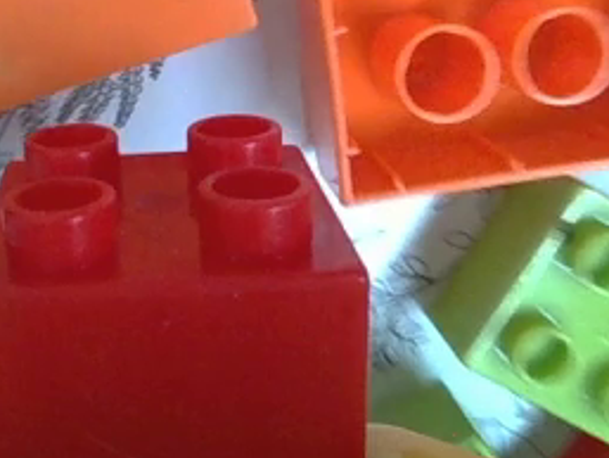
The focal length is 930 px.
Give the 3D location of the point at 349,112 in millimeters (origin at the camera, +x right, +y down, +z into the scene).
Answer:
(6, -17, 136)

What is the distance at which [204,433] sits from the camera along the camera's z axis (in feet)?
0.246

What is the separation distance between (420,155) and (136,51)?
4.5cm

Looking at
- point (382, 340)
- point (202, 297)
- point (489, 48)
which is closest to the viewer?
point (202, 297)

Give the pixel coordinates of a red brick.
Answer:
[164,430]

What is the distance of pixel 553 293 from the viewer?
0.462ft

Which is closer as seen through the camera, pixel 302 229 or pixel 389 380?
pixel 302 229

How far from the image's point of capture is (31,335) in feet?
0.230

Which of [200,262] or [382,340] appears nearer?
[200,262]

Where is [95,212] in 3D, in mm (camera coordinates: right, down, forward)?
(-16, -1, 72)

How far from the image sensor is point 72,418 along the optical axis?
2.87 inches

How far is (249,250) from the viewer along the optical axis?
74 mm

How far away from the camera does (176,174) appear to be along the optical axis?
9.3 centimetres

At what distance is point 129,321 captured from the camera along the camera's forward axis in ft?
0.232

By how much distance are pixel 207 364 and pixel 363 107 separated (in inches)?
2.79

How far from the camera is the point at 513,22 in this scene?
0.126 m

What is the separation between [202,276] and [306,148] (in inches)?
3.04
